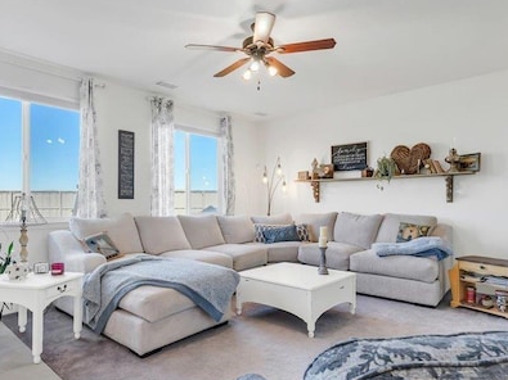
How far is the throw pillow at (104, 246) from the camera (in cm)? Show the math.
Opposite edges: (92, 235), (110, 259)
True size ~ 31.1 cm
Apparent size = sqrt((110 - 92)**2 + (259 - 235)**2) = 30 px
Focal length ~ 350 px
Distance = focal length * true size / apparent size = 350 * 31.1 / 30 = 362.8 cm
